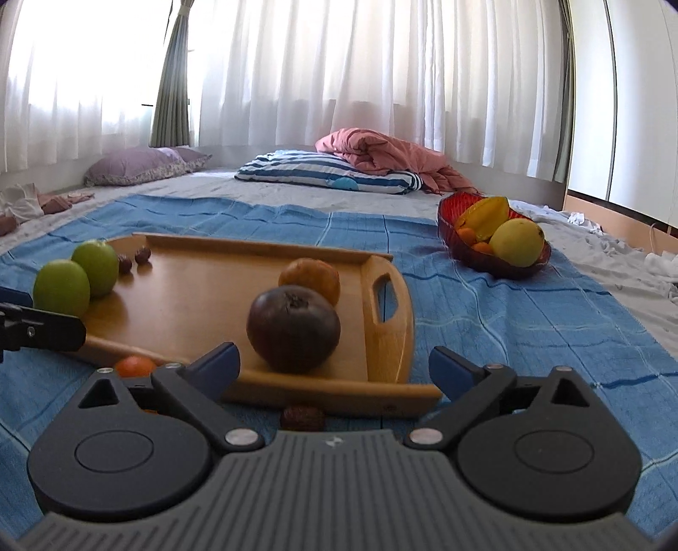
<question>Compute the depth of the point at x=335, y=183 in camera coordinates.
1. 74.2 in 2. 126.5 in 3. 215.7 in 4. 43.5 in</question>
<answer>4</answer>
<question>Compute the depth of the point at x=490, y=110 in camera coordinates.
1. 55.2 in 2. 116.4 in 3. 169.1 in 4. 80.2 in</question>
<answer>1</answer>
<question>Compute the depth of the point at x=468, y=347 in camera coordinates.
1. 9.8 in 2. 16.5 in</question>
<answer>1</answer>
